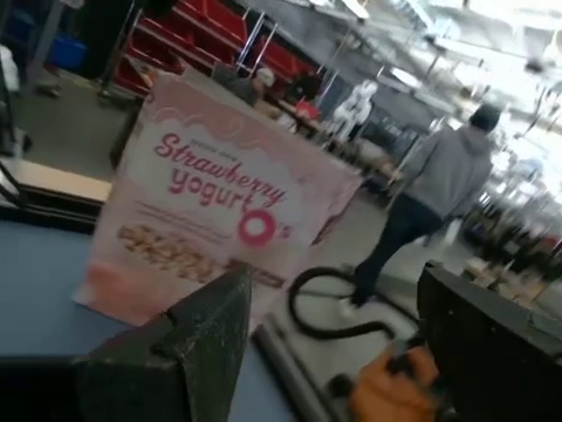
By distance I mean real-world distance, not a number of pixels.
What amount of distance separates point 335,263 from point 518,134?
2.653 m

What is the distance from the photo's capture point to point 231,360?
3.33 inches

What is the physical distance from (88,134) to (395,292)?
9.496ft

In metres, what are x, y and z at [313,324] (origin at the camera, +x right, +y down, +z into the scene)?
(0.190, 0.660, 2.191)

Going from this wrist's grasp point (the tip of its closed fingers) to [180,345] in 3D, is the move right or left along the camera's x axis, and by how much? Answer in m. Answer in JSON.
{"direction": "left", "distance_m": 0.031}

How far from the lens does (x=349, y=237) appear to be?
13.425 ft

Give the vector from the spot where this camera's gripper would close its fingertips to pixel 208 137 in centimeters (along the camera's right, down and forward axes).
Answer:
(-7.8, -8.3, 22.6)

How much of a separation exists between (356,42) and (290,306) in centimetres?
381.7

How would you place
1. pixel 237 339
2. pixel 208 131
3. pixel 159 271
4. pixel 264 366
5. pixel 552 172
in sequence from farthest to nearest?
pixel 552 172 → pixel 264 366 → pixel 159 271 → pixel 208 131 → pixel 237 339

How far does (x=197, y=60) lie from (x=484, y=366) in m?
3.966

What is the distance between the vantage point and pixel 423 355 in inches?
58.97

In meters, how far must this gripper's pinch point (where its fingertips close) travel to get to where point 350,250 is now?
3.728

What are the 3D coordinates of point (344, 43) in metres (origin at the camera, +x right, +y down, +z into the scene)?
(0.807, -2.101, 4.707)

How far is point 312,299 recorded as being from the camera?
245.8cm

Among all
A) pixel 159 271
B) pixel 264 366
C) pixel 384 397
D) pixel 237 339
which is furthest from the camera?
pixel 384 397

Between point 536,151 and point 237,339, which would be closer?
point 237,339

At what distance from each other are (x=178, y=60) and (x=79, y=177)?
317.6cm

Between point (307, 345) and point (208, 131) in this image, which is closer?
point (208, 131)

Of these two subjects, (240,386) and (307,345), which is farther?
(307,345)

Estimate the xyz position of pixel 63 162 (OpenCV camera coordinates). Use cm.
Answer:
(-137.7, -30.8, 243.0)

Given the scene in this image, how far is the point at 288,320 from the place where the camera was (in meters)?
2.061

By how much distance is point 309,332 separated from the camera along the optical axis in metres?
2.053

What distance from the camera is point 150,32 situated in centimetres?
336.9

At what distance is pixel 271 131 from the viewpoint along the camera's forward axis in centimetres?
33.2

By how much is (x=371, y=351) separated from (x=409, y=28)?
13.280 feet

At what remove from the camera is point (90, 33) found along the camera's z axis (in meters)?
3.390

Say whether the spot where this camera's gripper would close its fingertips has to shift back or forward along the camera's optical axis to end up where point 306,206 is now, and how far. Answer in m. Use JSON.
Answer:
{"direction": "forward", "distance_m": 0.254}
